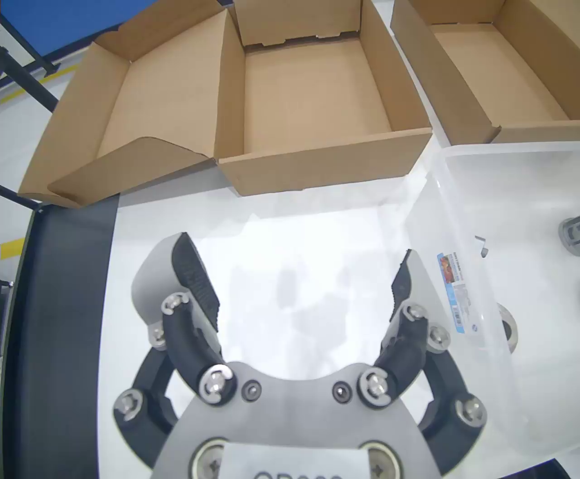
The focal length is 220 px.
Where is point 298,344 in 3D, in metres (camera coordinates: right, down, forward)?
(0.015, 0.100, 0.209)

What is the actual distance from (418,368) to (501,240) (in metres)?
0.244

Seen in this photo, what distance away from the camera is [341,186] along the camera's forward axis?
25.7cm

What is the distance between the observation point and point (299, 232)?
0.804 feet

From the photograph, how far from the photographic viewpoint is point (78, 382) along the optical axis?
0.223 metres

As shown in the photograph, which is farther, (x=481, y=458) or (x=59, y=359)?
(x=59, y=359)

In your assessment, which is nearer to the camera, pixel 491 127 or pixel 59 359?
pixel 491 127

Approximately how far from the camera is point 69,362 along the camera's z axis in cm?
23.1

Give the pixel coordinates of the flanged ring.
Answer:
(507, 326)

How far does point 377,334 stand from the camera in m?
0.203

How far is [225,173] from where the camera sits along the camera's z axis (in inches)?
8.86

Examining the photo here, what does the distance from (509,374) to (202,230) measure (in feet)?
0.953

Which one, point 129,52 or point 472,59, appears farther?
point 129,52

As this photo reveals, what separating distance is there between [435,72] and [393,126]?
97 millimetres

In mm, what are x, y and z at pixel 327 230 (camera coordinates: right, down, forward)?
(48, -12, 242)

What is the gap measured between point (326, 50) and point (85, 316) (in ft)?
1.679

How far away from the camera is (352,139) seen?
7.84 inches

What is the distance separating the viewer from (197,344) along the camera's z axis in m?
0.070
